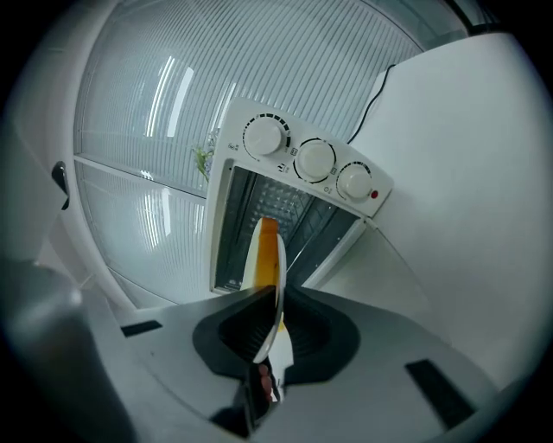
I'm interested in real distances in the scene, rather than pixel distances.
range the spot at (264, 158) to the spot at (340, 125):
15.8 in.
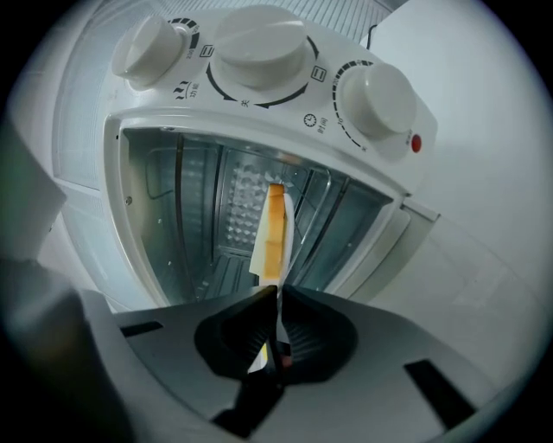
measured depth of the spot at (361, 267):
5.4 in.
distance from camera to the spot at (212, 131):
2.7 in.
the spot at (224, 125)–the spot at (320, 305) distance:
4.8 in.
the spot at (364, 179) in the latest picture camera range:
3.5 in.
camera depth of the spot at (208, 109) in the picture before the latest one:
12.8 in.
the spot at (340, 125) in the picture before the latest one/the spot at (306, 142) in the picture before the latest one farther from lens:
The spot at (340, 125) in the picture before the latest one.
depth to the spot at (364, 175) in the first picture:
5.9 in.
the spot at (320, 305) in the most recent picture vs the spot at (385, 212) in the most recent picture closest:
The spot at (320, 305) in the most recent picture.
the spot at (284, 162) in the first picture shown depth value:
5.9 in.
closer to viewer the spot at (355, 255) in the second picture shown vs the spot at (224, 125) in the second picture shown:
The spot at (224, 125) in the second picture shown.
